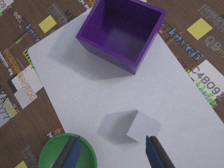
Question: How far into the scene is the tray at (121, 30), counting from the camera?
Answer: Looks like 20.7 centimeters.

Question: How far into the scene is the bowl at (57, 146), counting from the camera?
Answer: Looks like 19.2 centimeters.

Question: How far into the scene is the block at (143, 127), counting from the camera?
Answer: Looks like 15.6 centimeters.

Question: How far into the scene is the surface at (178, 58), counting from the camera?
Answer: Looks like 19.4 centimeters.

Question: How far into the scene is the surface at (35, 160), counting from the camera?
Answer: Looks like 20.5 centimeters.

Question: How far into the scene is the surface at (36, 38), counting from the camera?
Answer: Looks like 23.4 centimeters.

